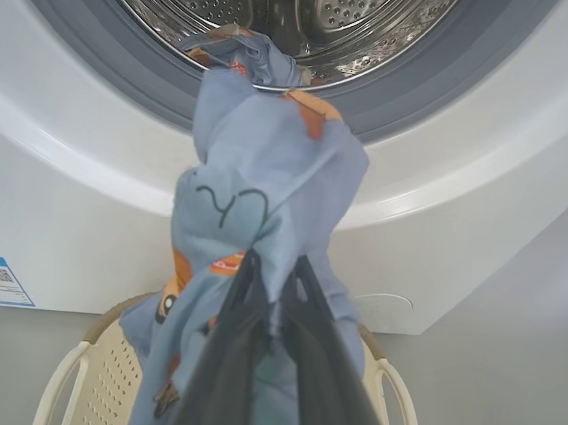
Operator: How far does the camera sit from point (x=108, y=366)?
Robot: ~348 mm
Operator: Along the viewing direction, how far away is point (x=456, y=398)?
Robot: ~507 mm
Operator: I'd like the distance from the camera to point (x=450, y=106).
Robot: ~263 mm
Operator: Do you think point (x=485, y=145) or point (x=65, y=105) is closer to the camera?
Robot: point (x=65, y=105)
Operator: I want to know how far point (x=567, y=46) is from the camera.
Robot: ~228 mm
Operator: Guess how far point (x=292, y=28) is from the lens.
Robot: ~549 mm
